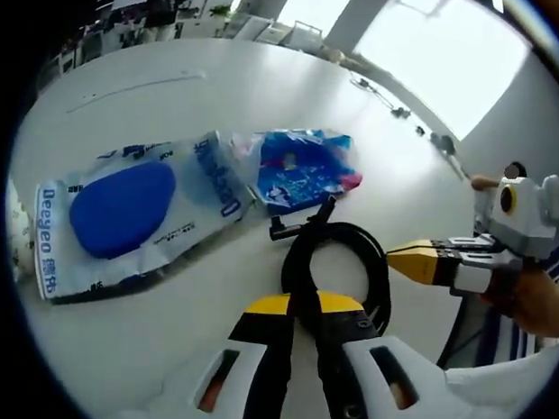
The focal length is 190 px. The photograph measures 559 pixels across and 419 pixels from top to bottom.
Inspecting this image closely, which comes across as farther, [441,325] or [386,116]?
[386,116]

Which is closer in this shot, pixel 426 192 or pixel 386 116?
pixel 426 192

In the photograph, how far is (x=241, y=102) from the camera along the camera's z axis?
9.99 inches

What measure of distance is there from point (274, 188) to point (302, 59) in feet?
2.67

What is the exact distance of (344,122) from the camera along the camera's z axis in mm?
333

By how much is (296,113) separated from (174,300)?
297 mm

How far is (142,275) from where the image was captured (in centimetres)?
9.2

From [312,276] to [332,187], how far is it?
0.317 ft

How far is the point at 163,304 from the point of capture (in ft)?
0.32

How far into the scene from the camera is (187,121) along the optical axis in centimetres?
19.7

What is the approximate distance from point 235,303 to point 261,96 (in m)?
0.30

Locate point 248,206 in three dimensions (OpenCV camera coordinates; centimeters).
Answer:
(-2.1, -0.2, 13.0)

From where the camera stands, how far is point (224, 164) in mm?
142

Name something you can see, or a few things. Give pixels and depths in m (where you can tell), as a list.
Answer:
- white-and-blue pouch [126, 221]
- coiled black cable [338, 266]
- smaller blue-and-pink packet [302, 176]: 0.191 m
- white table [171, 99]: 0.213 m

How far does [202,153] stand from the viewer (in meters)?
0.16

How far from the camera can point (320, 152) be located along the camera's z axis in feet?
0.67

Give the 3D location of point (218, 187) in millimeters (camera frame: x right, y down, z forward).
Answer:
(-46, -16, 139)

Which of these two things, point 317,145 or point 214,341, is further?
point 317,145
